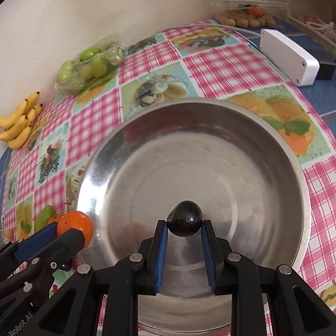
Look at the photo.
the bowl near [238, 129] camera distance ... 16.3 centimeters
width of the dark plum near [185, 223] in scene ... 2.3 centimeters
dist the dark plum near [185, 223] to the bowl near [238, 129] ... 11.0 centimeters
